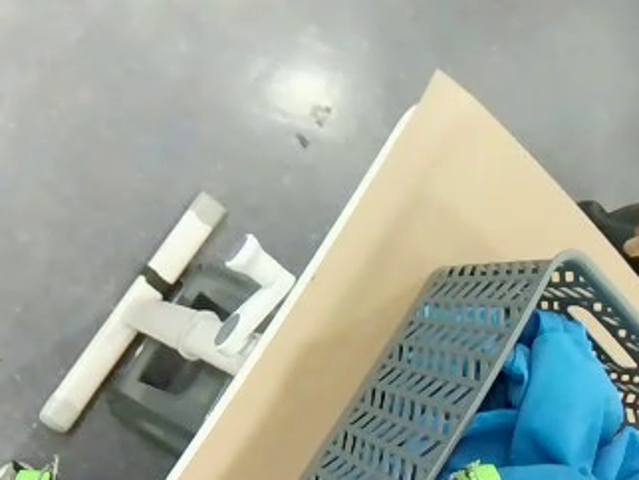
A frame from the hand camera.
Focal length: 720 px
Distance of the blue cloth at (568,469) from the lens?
about 0.332 metres
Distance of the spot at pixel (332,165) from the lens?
about 1.436 metres
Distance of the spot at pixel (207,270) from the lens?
about 1.278 metres
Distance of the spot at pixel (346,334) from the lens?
about 0.482 metres
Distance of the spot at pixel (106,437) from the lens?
about 1.242 metres
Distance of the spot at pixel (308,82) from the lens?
about 1.417 metres
